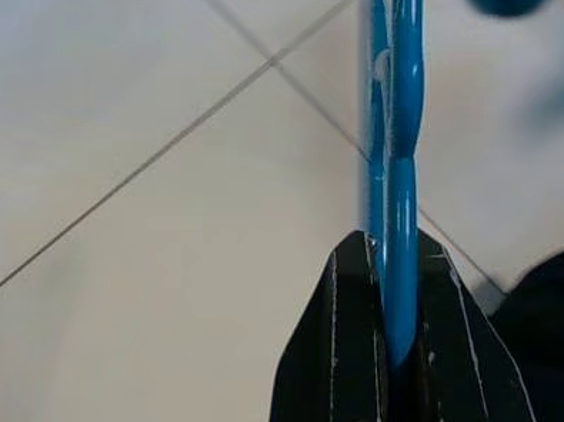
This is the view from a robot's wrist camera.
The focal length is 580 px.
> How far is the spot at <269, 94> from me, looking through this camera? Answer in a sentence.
The spot at <269, 94> has a depth from the camera of 80.7 centimetres.
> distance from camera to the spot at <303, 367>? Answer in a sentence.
From the lens, the spot at <303, 367> is about 7.3 centimetres away.
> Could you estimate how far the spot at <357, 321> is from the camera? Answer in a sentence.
The spot at <357, 321> sits 7.6 centimetres from the camera.
